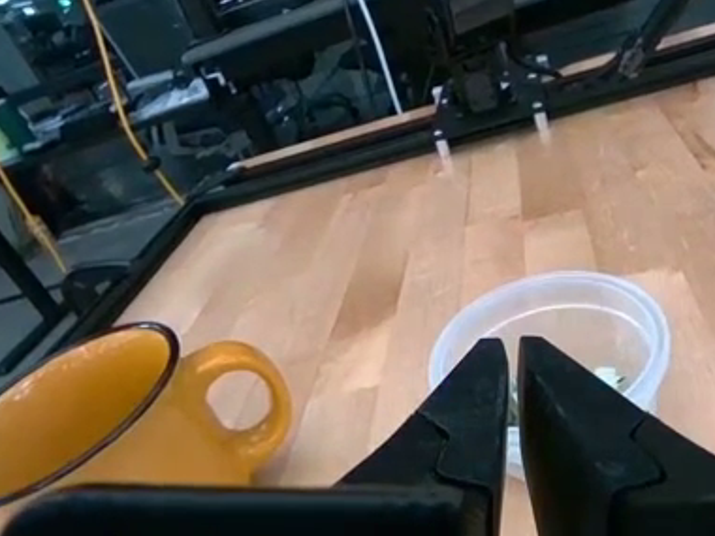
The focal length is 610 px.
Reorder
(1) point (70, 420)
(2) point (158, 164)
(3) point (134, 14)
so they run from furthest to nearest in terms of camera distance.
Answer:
(3) point (134, 14) > (2) point (158, 164) > (1) point (70, 420)

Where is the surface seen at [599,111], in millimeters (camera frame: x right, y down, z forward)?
(252, -163, 606)

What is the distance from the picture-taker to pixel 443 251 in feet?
1.582

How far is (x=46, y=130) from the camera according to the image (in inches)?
89.74

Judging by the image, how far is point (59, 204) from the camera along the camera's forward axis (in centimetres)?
366.3

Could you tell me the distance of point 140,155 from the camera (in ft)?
6.864

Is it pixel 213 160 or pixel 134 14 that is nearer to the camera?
pixel 134 14

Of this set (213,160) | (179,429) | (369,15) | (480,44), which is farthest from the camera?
(213,160)

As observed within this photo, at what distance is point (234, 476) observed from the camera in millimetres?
319

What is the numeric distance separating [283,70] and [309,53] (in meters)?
0.067

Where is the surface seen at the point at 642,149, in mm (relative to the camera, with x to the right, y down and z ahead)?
(248, -104, 502)

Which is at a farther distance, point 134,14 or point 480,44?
point 134,14

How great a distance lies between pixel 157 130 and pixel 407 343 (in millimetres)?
3036

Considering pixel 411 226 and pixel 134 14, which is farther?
pixel 134 14

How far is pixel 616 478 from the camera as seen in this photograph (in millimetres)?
58

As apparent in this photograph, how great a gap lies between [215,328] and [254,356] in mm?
207

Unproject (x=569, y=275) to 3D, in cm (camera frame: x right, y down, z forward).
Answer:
(10.7, 0.4, 29.7)

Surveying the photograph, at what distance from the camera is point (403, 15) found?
95.4 centimetres

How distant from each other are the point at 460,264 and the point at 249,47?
28.88 inches

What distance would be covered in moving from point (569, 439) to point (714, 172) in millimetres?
445

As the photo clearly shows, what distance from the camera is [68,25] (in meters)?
3.556

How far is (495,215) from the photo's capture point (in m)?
0.502

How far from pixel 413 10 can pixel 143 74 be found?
222.2cm
